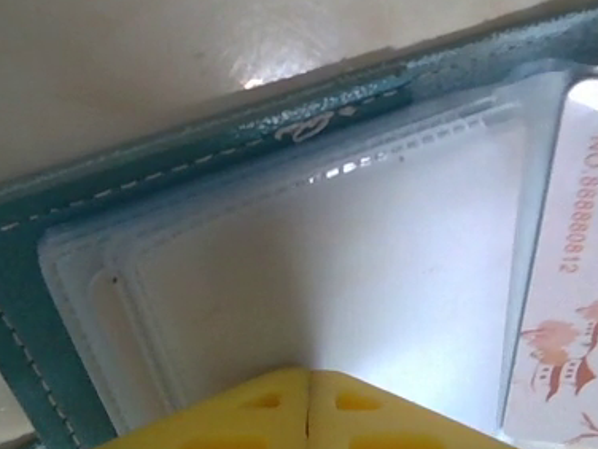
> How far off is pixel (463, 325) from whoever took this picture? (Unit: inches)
4.2 in
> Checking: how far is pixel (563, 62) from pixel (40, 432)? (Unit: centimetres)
8.9 cm
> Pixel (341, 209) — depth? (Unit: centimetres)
8.2 cm
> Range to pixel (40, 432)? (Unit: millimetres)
88 mm
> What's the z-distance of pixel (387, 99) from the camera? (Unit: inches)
3.1 in
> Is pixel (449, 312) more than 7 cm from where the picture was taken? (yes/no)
yes
